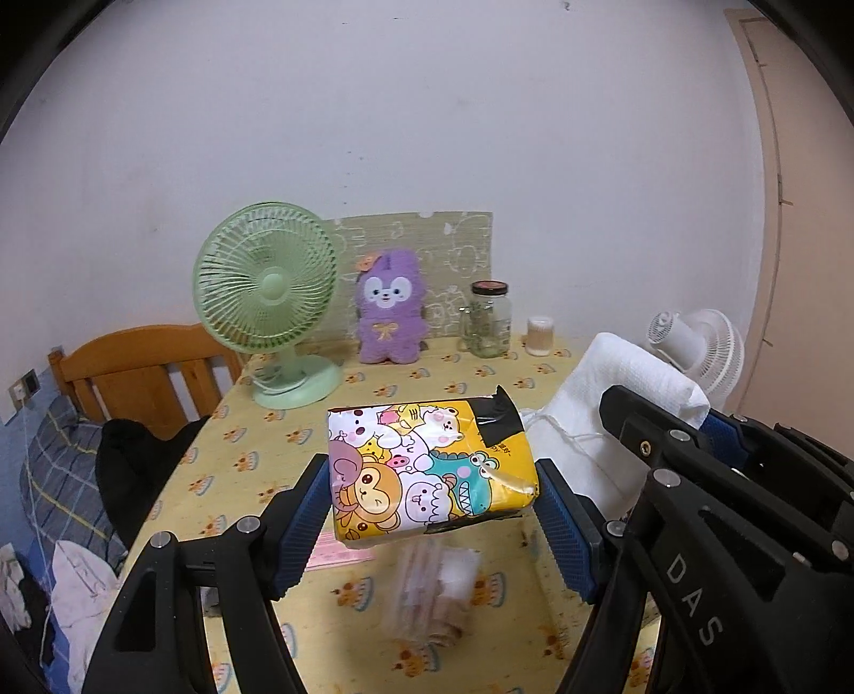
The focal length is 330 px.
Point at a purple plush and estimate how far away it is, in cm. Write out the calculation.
Pixel: (390, 310)
Edge pixels: (358, 309), (422, 305)
Size in the image = sqrt((422 - 358)^2 + (309 - 305)^2) = 64 px
Real size: about 12.4 cm
Distance = focal length * real size / size in the image = 330 * 12.4 / 64 = 63.9 cm
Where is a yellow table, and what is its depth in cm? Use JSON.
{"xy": [427, 390], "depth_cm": 54.2}
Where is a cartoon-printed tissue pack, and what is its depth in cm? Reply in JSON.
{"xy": [427, 475], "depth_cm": 10.4}
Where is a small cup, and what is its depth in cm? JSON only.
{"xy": [540, 337], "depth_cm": 62.9}
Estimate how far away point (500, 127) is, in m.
0.534
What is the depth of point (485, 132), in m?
0.539
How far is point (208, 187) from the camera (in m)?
0.513
